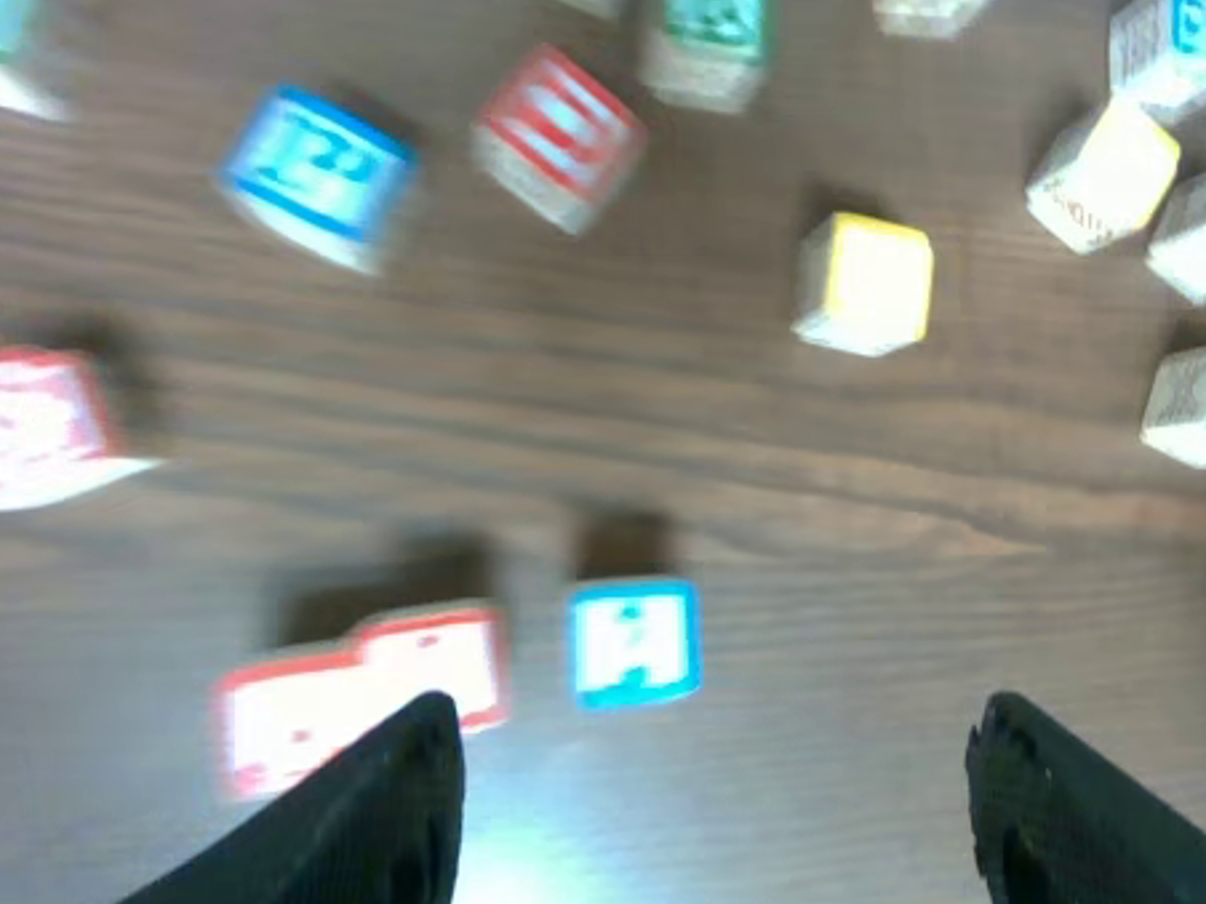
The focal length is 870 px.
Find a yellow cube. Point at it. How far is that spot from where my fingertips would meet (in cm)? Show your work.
Where the fingertips would meet: at (702, 744), depth ≈ 9.5 cm
Yellow cube: at (868, 262), depth ≈ 24.7 cm
Ahead = object depth − fingertip depth = 24.7 − 9.5 = 15.2 cm
Right of the fingertips ≈ 4.6 cm
Down from the fingertips ≈ -8.4 cm
Total distance = √(ahead² + right² + down²) = √(15.2² + 4.6² + (-8.4)²) = 18.0 cm
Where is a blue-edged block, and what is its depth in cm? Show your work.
Location: (631, 614)
Opposite edges: (572, 644), (697, 644)
Apparent size = 697 − 572 = 125 px
Physical size ≈ 3.2 cm
Depth = focal length × physical size ÷ apparent size = 870 × 3.2 ÷ 125 = 22.3 cm
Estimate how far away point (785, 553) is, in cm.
26.5
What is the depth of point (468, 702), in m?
0.21
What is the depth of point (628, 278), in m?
0.26
